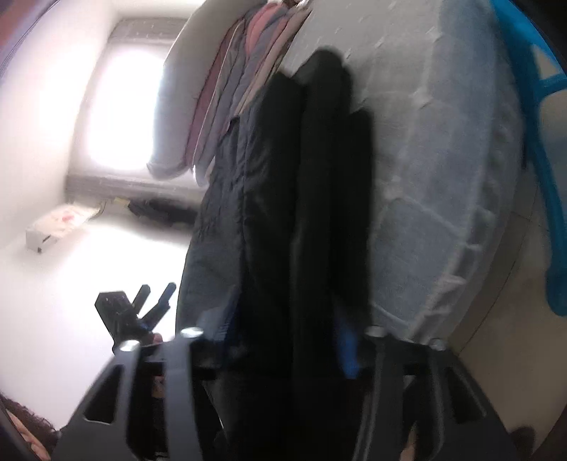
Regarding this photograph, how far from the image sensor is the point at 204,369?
6.4cm

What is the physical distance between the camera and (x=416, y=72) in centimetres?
9.8

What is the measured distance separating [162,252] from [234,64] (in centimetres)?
178.3

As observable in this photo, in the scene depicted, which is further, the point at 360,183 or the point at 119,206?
the point at 119,206

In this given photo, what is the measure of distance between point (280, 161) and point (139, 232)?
237.2 centimetres

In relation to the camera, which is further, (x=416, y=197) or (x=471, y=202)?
(x=416, y=197)

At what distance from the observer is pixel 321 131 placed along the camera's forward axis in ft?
0.51

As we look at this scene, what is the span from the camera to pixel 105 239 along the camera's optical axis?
1.58 metres

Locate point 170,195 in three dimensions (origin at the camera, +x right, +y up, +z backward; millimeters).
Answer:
(-1314, 479, -2219)

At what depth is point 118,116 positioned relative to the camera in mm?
1594

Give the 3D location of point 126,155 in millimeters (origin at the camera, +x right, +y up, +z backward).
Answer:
(-1811, 938, -1856)

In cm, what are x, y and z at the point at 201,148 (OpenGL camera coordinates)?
(-37.8, 40.0, -87.2)

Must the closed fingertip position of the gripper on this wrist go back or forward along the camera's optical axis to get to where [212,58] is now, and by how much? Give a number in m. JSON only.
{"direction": "forward", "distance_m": 0.439}

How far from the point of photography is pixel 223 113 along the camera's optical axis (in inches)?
29.88

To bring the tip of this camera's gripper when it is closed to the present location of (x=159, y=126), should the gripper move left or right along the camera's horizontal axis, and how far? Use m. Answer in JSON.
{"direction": "left", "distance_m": 0.516}

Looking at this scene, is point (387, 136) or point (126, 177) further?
point (126, 177)

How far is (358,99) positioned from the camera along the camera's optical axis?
16.0 cm

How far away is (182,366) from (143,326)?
376 mm

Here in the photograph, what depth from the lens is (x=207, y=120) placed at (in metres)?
0.77

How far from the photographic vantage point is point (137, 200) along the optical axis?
6.702 ft

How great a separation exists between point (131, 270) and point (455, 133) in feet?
6.50

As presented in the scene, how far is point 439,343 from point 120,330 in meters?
0.44

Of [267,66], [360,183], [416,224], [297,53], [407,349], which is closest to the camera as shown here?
[407,349]

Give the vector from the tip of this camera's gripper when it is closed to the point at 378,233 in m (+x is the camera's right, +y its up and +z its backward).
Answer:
(0.061, 0.039, -0.007)

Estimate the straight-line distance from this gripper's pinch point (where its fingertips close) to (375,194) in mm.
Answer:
90

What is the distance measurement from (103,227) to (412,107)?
257.3 centimetres

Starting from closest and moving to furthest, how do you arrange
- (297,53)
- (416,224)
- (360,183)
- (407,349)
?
1. (407,349)
2. (416,224)
3. (360,183)
4. (297,53)
